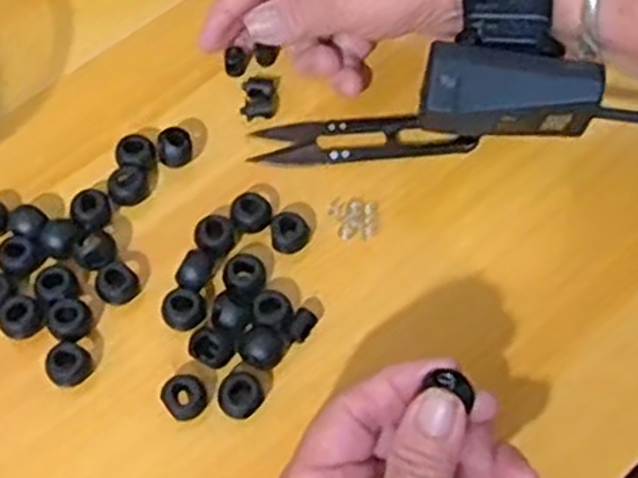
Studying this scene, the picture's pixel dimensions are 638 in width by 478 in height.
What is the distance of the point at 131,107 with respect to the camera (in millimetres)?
404

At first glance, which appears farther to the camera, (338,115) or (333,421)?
(338,115)

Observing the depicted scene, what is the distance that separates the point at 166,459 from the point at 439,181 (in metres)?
0.164

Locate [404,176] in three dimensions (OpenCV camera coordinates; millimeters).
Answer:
(37, -27, 390)

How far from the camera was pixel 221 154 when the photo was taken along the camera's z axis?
0.393m

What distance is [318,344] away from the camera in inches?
13.96

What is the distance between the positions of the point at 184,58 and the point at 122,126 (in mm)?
45

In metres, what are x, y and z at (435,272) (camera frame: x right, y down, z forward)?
(0.048, 0.014, 0.368)

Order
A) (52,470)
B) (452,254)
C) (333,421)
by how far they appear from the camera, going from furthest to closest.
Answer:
(452,254)
(52,470)
(333,421)

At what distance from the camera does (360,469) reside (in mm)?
294

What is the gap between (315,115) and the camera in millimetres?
402

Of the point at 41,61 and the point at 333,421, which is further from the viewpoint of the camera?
the point at 41,61

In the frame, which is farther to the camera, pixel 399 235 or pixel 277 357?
pixel 399 235

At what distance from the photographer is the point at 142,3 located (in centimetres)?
43.3

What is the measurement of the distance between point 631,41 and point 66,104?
0.242 m

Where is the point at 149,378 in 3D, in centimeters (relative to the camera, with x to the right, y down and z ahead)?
(-6.7, 5.5, 34.8)

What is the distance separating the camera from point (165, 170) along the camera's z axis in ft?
1.276

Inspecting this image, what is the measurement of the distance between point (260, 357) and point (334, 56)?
143mm

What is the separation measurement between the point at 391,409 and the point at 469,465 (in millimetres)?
30

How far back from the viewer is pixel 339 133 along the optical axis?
398mm

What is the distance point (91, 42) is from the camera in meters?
0.420

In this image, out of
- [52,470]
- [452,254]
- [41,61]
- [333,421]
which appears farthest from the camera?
[41,61]

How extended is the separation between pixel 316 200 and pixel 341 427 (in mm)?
121
